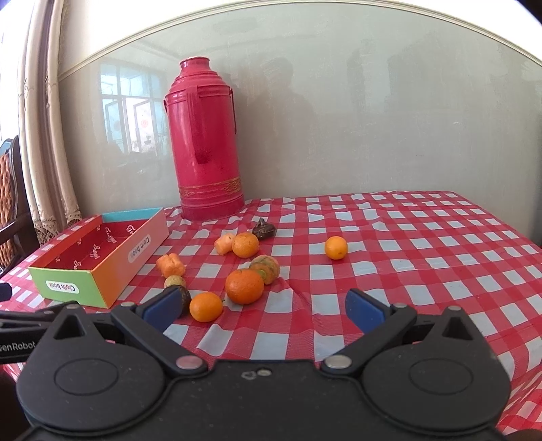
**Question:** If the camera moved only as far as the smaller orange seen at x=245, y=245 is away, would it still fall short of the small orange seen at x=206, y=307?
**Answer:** No.

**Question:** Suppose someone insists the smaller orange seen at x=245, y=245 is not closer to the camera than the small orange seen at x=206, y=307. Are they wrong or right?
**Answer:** Right.

